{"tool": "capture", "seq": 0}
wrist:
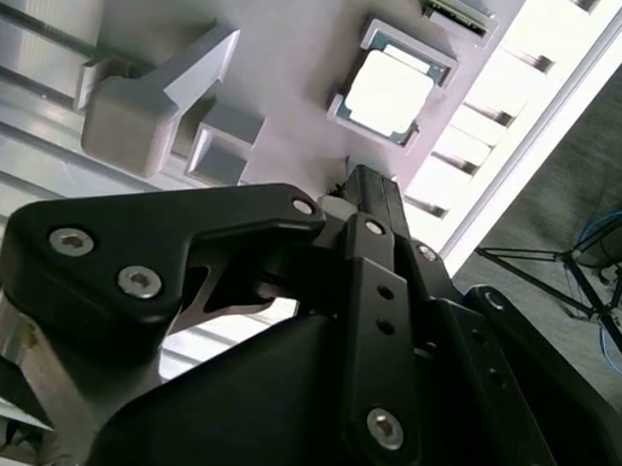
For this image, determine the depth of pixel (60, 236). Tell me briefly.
Roughly 0.075 meters.

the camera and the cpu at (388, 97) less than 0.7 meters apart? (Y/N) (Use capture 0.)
Y

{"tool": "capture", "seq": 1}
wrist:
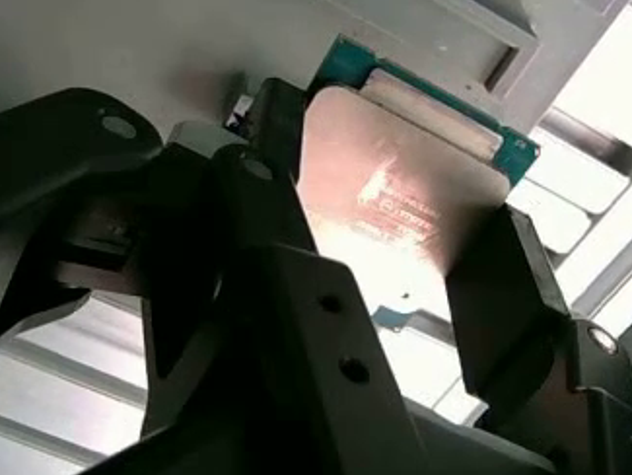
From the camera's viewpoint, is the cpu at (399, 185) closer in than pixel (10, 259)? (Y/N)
N

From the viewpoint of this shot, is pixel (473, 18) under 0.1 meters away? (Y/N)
N

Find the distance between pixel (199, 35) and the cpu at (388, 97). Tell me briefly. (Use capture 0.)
Roughly 0.119 meters.

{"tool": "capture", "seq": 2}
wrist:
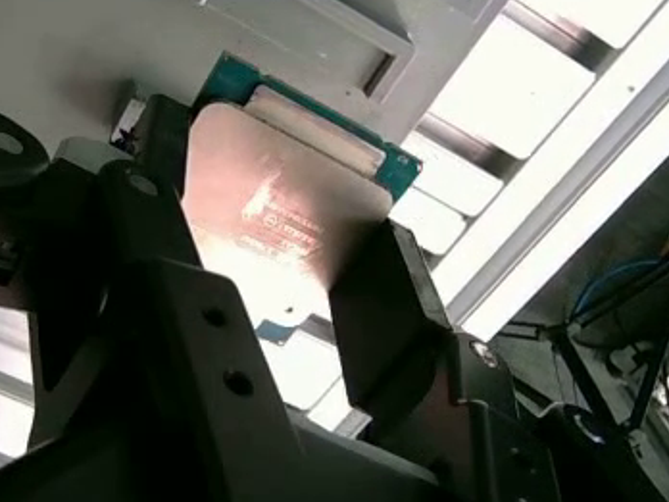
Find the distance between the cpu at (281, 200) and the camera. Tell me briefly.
0.145 meters or so.

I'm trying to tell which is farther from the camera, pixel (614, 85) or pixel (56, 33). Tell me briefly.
It would be pixel (614, 85).

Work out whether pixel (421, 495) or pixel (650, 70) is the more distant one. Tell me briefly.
Pixel (650, 70), it's more distant.

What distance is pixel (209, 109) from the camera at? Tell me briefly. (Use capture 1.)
Pixel (209, 109) sits about 0.210 meters away.

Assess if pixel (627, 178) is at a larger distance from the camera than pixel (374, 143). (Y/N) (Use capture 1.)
Y

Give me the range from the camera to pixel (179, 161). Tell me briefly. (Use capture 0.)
I'd say 0.341 meters.

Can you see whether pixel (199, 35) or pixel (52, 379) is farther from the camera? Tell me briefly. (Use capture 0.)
My answer is pixel (199, 35).

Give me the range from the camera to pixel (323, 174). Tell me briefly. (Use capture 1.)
It's about 0.143 meters away.

